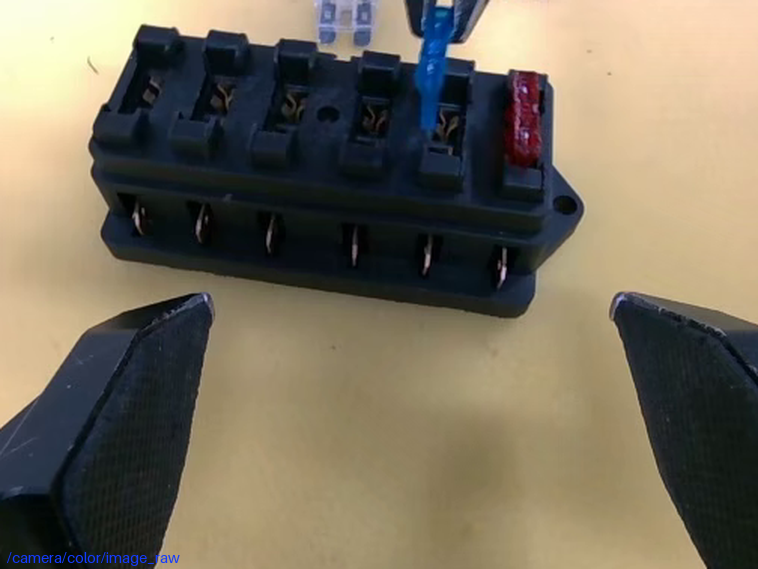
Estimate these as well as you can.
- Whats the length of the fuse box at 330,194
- roughly 4.0in
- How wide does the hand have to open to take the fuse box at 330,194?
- roughly 1.9in
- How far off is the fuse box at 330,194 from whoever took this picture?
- roughly 4.4in
